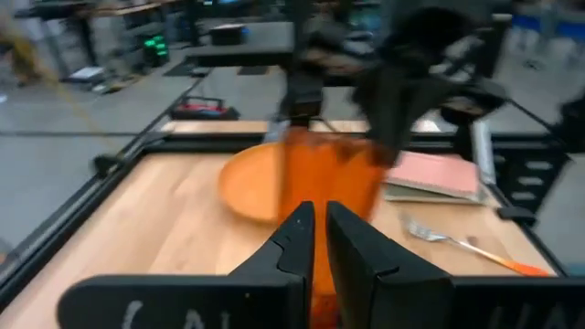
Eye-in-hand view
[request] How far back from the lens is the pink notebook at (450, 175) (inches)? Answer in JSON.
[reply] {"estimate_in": 21.9}
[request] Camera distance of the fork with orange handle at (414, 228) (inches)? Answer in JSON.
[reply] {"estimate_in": 18.5}
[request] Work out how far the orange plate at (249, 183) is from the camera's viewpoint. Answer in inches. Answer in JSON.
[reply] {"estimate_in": 22.9}
